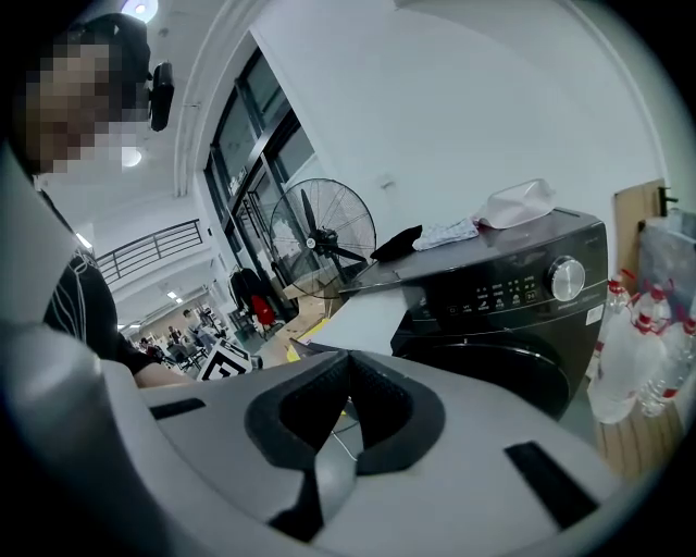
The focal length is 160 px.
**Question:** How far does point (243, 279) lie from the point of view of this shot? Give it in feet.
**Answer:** The camera is 10.0 feet from point (243, 279).

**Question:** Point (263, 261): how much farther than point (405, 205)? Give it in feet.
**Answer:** by 7.1 feet

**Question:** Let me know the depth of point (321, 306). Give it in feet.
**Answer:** Maybe 5.1 feet.

